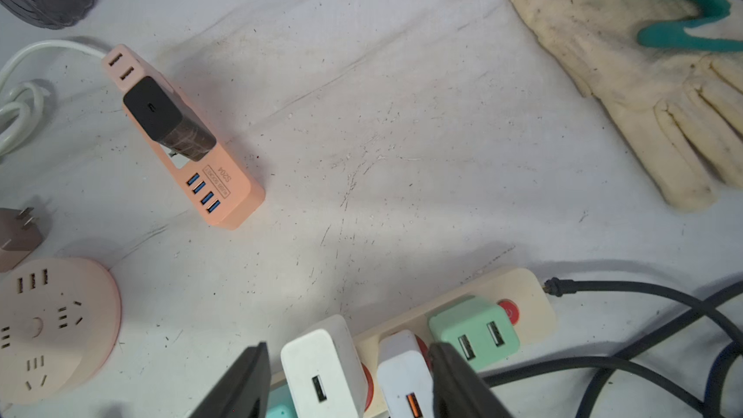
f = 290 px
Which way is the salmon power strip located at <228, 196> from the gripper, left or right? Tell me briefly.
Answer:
The answer is left.
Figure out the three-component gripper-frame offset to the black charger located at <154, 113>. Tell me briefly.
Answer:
Travel 14.5 centimeters left, 4.1 centimeters up and 15.6 centimeters forward.
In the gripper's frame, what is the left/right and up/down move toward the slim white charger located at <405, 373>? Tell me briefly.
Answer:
Roughly 3.3 centimeters right and 7.1 centimeters down.
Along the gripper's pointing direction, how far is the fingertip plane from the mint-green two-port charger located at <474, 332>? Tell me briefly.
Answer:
About 5.6 centimeters, forward only.
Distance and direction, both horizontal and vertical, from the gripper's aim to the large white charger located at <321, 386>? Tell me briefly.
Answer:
The offset is 1.5 centimeters left and 7.8 centimeters down.
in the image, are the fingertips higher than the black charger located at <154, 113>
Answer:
No.
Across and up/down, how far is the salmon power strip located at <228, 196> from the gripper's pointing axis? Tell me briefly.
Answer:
Move the gripper 10.3 centimeters left and 2.6 centimeters down.
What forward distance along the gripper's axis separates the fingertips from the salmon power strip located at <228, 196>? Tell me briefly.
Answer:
Looks like 16.1 centimeters.
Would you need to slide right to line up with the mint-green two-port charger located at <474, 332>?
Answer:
Yes
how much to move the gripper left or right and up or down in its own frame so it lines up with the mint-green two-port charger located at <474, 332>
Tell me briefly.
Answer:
You'd move 7.4 centimeters right and 5.4 centimeters down.
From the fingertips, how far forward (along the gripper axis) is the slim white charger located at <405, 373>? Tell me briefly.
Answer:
Estimated 4.4 centimeters.
